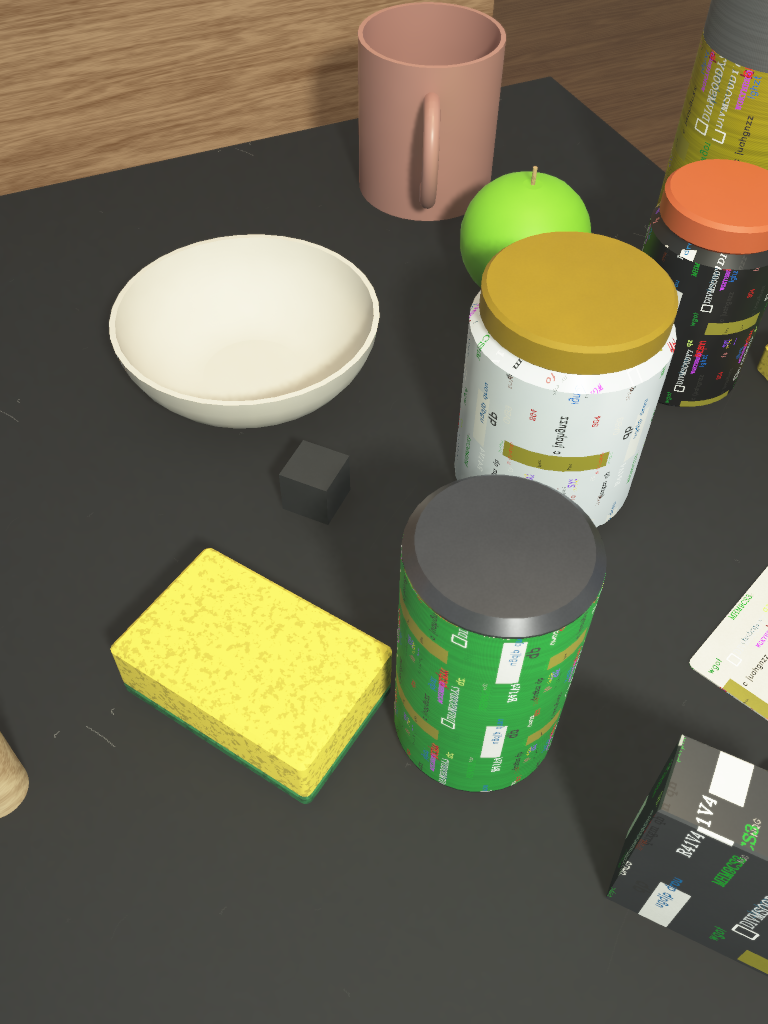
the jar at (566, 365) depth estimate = 373 mm.
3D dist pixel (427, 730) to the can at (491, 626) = 81 mm.
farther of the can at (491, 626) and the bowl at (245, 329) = The bowl.
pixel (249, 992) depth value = 327 mm.
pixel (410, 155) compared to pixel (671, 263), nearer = Pixel (671, 263).
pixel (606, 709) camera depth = 399 mm.
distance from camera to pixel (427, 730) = 347 mm.
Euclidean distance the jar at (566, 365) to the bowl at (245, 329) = 237 mm.
